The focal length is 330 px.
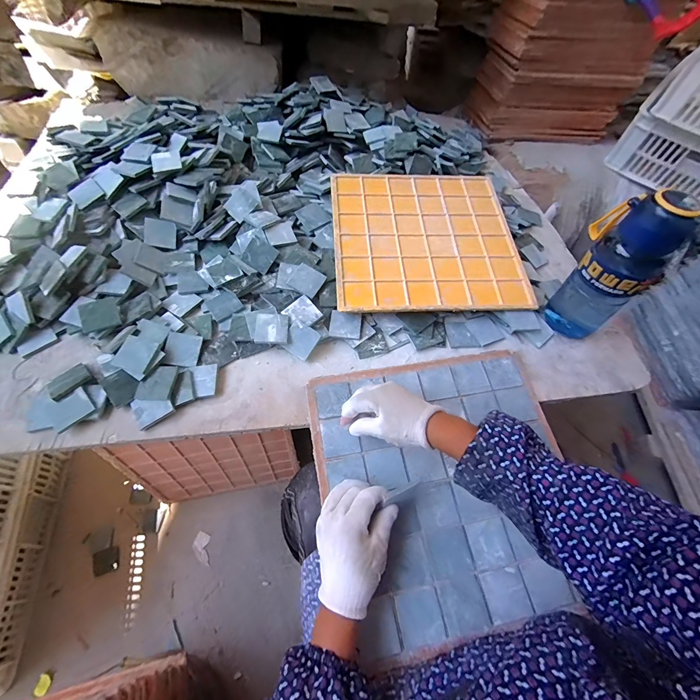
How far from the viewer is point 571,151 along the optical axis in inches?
39.58

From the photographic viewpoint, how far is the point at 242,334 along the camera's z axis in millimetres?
514

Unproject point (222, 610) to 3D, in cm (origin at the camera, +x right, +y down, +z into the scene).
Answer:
(-28.6, 58.1, 73.6)

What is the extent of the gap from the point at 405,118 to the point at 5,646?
1.372 m

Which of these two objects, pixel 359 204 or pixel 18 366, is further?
pixel 359 204

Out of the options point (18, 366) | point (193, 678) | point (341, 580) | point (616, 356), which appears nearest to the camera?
point (341, 580)

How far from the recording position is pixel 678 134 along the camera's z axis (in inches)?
36.07

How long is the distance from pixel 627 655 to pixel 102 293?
29.79 inches

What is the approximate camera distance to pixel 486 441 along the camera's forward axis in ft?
1.084

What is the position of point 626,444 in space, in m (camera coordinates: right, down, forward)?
(0.813, 0.277, 0.969)

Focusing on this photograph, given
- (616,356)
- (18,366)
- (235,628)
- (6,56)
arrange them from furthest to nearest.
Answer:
(6,56) → (235,628) → (616,356) → (18,366)

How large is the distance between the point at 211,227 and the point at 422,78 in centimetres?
154.7

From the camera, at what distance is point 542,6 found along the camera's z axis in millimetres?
749

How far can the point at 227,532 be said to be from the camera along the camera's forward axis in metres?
0.813

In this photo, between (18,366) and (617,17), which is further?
(617,17)

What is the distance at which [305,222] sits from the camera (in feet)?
2.051

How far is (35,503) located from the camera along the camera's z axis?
724 mm

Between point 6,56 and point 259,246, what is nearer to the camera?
point 259,246

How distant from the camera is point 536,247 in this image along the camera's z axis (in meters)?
0.678

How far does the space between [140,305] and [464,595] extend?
0.599m

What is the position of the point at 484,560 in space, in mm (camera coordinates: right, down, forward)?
(160, 251, 393)

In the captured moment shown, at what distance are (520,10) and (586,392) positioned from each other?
38.71 inches

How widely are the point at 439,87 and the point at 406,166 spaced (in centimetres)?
113.9
